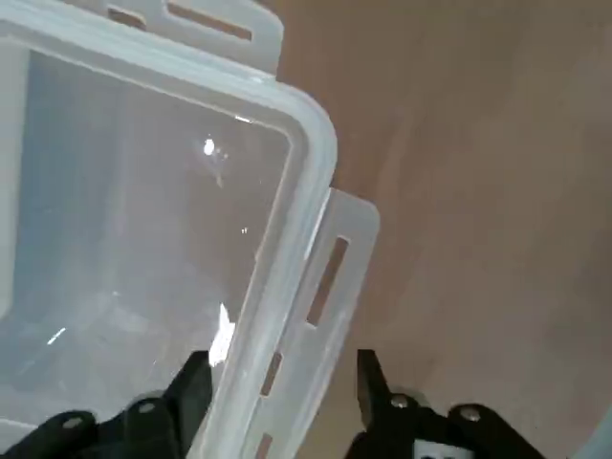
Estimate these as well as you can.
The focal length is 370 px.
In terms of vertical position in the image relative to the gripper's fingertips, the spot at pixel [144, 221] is further up.
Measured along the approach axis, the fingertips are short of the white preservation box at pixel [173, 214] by 4.3in.
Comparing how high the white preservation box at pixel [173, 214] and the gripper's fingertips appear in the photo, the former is higher.
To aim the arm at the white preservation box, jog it 3.4in left and 2.1in up.
